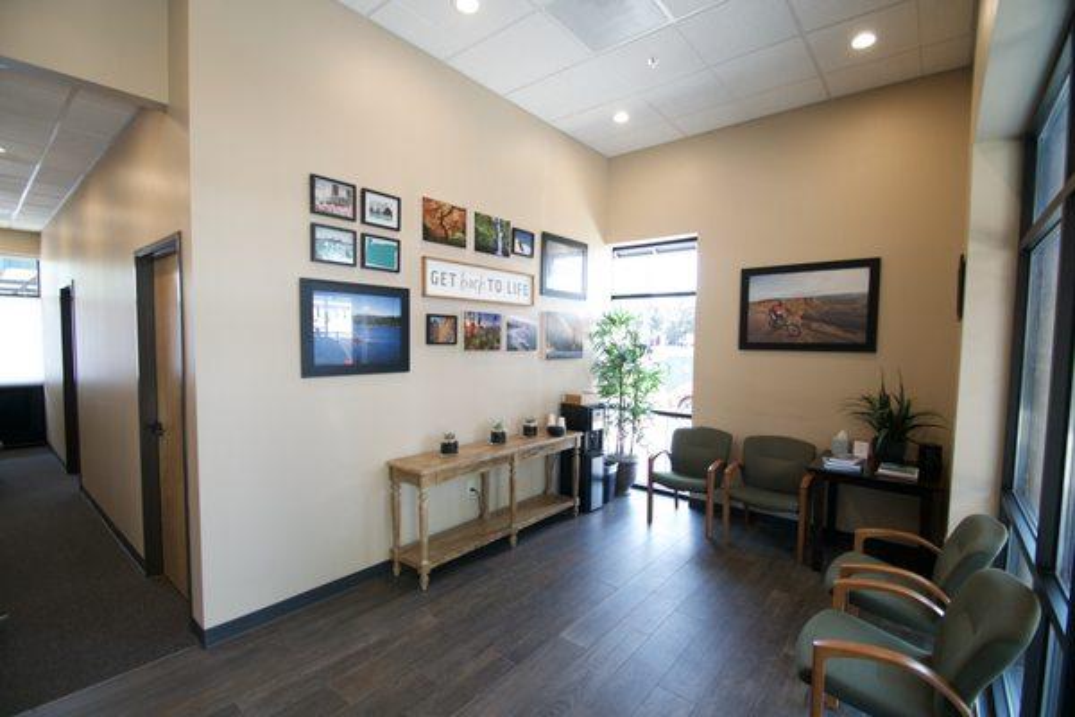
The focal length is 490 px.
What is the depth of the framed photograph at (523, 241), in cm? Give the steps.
Endpoints: (522, 229), (523, 257)
True size ≈ 25.3 cm
Size in pixels = √((523 - 522)² + (257 - 229)²) = 28 px
Depth = focal length × true size / size in pixels = 490 × 25.3 / 28 = 442.8 cm
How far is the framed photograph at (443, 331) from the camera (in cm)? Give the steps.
Endpoints: (425, 329), (458, 329)
True size ≈ 25.0 cm
Size in pixels = 458 - 425 = 33 px
Depth = focal length × true size / size in pixels = 490 × 25.0 / 33 = 371.2 cm
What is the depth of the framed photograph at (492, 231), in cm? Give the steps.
Endpoints: (492, 216), (492, 255)
True size ≈ 32.5 cm
Size in pixels = 255 - 216 = 39 px
Depth = focal length × true size / size in pixels = 490 × 32.5 / 39 = 408.3 cm
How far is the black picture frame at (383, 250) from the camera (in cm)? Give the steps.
Endpoints: (360, 253), (401, 253)
True size ≈ 27.0 cm
Size in pixels = 401 - 360 = 41 px
Depth = focal length × true size / size in pixels = 490 × 27.0 / 41 = 322.7 cm
